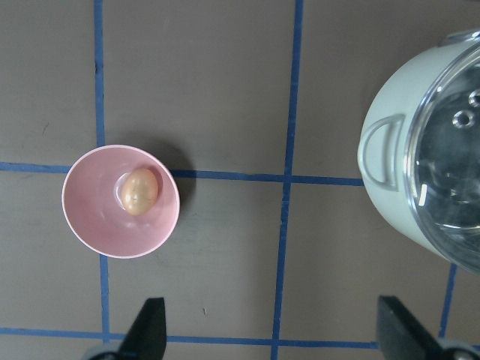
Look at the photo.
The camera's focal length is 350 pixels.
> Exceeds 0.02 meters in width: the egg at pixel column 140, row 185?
Yes.
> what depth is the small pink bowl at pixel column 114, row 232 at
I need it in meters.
About 0.435 meters.
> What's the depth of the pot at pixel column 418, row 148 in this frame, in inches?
About 12.4 inches.
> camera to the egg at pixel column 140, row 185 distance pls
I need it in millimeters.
About 421 millimeters.
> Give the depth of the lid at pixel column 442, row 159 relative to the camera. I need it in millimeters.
About 408 millimeters.
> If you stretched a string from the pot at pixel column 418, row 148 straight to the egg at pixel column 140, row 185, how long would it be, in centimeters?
About 30.6 centimeters.
